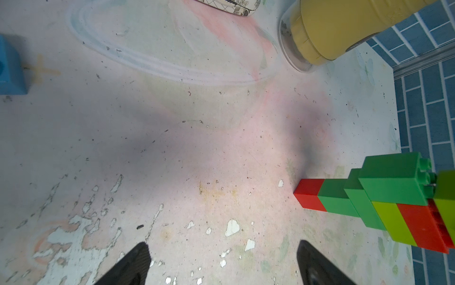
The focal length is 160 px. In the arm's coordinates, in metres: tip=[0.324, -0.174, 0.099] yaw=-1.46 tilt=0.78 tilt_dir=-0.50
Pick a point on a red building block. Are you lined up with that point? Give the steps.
Red building block: at (305, 193)
Where the gripper would land if it went straight down: (182, 214)
Gap right in the picture ≈ 0.176 m
Gap up in the picture ≈ 0.013 m
Picture right, in the arm's axes = (cos(yaw), sin(yaw)) = (cos(-1.46), sin(-1.46)) = (0.111, -0.994)
Picture up, in the arm's axes = (-sin(yaw), cos(yaw)) = (0.994, 0.111)
Move = gap right · picture right + gap up · picture up = 0.176 · (0.111, -0.994) + 0.013 · (0.994, 0.111) = (0.032, -0.174) m
Goal = tip + move = (0.324, -0.174) + (0.032, -0.174) = (0.356, -0.348) m
Length of the move = √(0.032² + (-0.174)²) = 0.177 m
Lined up (within 0.02 m)? 0.177 ≥ 0.02, so no
